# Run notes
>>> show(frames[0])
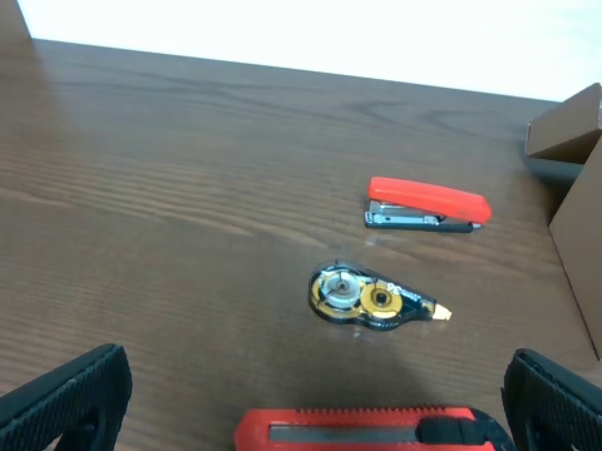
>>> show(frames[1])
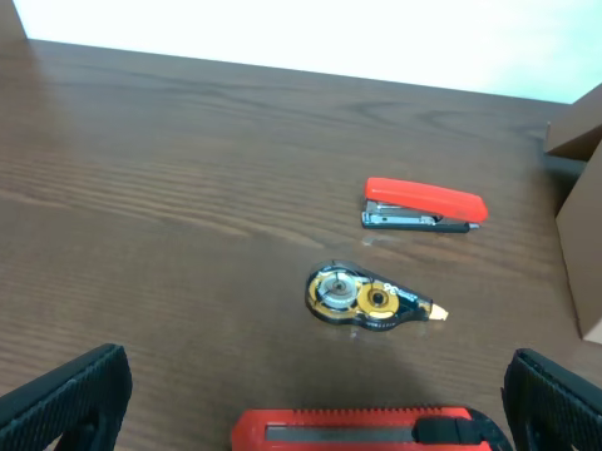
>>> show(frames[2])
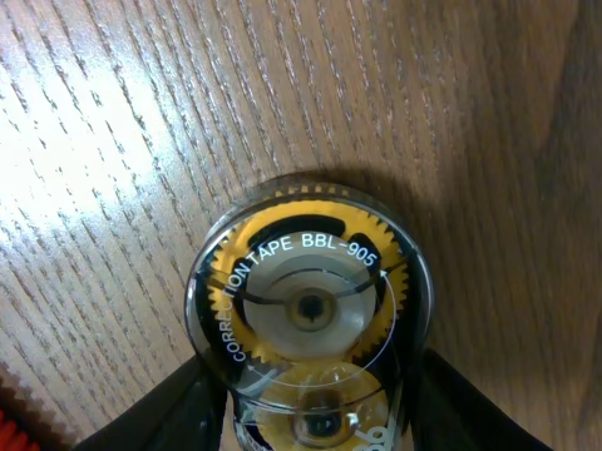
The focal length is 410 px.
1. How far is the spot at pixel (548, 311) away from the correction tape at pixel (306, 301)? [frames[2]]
0.062 m
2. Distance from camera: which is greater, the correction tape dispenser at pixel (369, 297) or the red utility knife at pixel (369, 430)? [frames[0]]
the correction tape dispenser
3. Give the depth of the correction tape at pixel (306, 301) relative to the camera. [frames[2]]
0.076 m
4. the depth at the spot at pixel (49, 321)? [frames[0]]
0.271 m
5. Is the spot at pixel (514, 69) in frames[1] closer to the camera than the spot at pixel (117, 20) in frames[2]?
nope
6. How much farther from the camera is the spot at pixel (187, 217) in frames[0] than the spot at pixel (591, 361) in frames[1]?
0.092 m
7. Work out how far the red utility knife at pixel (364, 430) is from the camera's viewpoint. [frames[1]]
0.214 m
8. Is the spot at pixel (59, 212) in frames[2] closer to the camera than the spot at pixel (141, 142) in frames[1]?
yep
